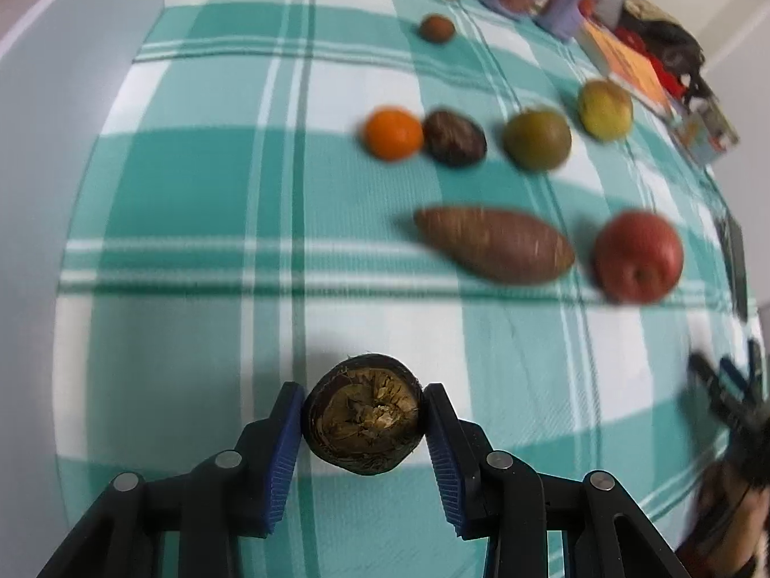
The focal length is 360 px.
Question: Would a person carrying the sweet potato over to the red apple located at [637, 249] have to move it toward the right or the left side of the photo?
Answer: Right

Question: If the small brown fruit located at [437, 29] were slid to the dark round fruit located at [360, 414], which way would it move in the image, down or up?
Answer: Down

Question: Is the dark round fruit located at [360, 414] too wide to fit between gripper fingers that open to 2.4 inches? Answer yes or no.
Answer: No

